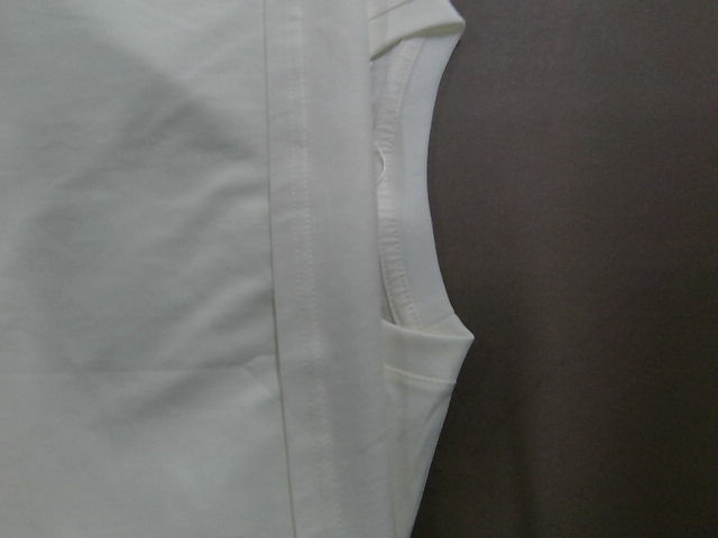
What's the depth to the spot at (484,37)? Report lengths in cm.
27.1 centimeters

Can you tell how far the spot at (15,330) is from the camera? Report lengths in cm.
25.3 centimeters

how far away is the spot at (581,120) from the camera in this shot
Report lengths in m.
0.260 meters

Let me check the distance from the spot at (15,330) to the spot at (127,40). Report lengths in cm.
15.9 centimeters

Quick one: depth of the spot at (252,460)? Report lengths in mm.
237 millimeters

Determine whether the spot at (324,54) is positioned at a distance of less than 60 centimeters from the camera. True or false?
true

